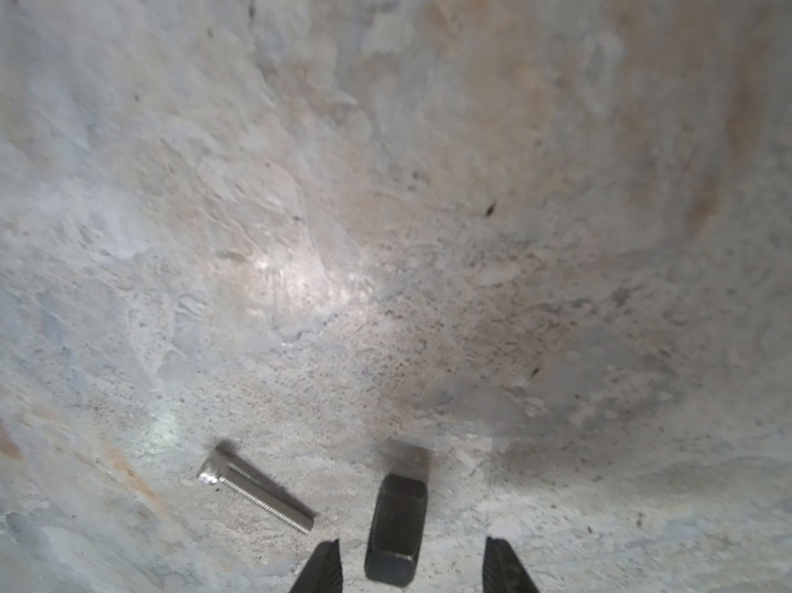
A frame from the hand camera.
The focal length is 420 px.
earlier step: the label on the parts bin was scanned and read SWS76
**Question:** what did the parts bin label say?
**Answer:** SWS76

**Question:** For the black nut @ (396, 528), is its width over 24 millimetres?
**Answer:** no

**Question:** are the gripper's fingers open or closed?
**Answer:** open

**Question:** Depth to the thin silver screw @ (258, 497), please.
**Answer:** approximately 116 millimetres

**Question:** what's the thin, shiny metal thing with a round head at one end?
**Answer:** a screw or bolt

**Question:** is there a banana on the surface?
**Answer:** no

